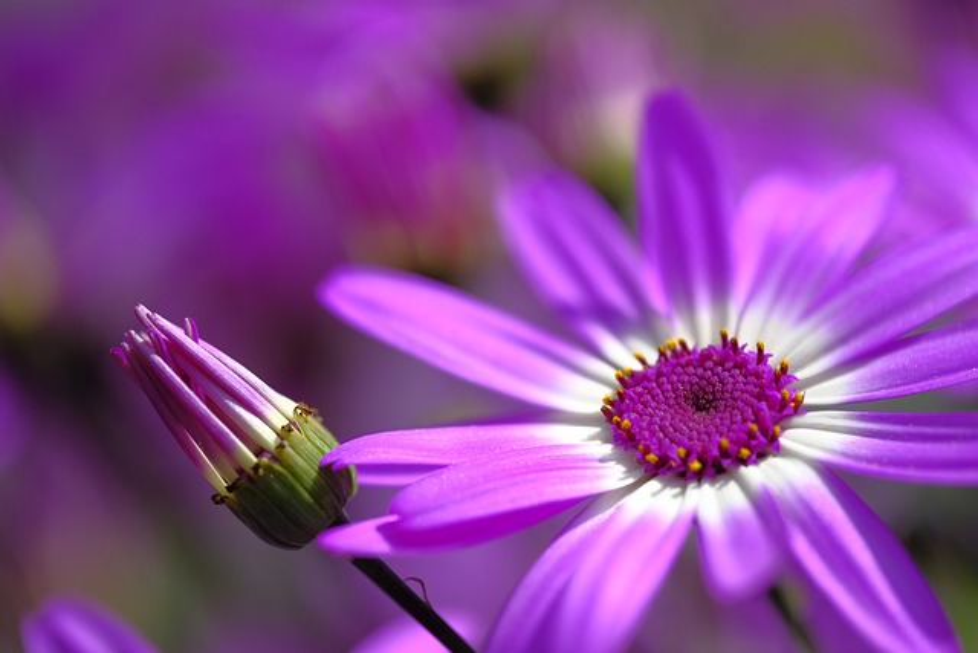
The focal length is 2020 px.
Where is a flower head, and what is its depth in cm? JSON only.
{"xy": [237, 432], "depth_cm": 11.9}
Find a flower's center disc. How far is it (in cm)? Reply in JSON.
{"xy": [702, 407], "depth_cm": 13.5}
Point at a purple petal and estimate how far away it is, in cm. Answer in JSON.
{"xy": [466, 338], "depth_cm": 13.7}
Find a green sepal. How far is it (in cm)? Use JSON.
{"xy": [292, 487], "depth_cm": 11.8}
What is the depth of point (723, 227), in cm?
14.2
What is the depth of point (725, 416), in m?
0.132
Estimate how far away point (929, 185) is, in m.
0.176
